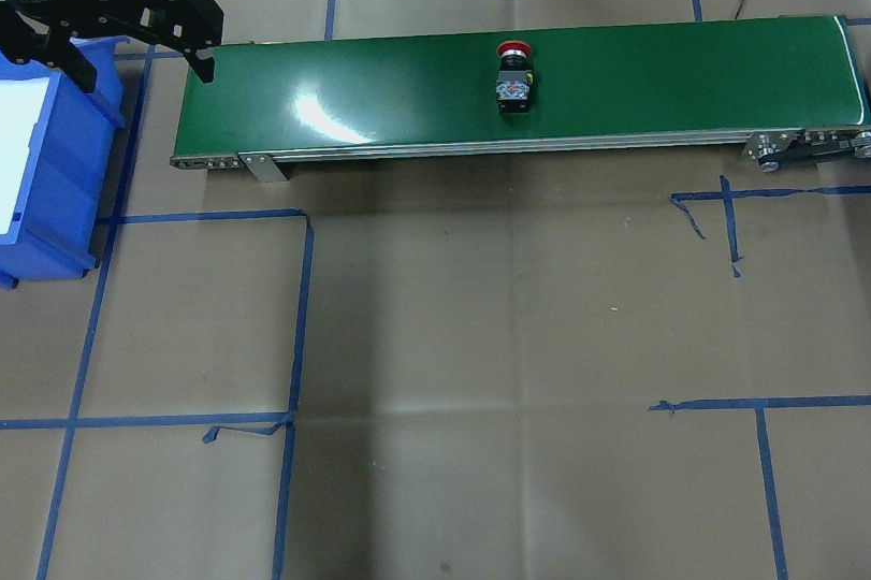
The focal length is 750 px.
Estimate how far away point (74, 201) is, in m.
0.861
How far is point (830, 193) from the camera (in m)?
0.867
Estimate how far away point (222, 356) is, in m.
0.829
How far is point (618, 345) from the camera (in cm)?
81.0
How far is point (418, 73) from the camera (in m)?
0.889
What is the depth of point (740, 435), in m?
0.766
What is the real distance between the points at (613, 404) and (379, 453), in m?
0.249
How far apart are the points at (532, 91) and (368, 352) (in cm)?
34.5
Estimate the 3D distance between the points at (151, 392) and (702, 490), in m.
0.587
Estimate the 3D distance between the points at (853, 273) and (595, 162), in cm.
31.2
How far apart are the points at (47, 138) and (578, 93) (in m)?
0.585
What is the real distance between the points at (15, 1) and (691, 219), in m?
0.673
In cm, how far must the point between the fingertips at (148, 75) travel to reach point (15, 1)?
13.3
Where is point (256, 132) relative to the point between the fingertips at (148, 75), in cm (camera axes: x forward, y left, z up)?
28.9, 1.1, -1.2
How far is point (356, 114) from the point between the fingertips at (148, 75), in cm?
31.1
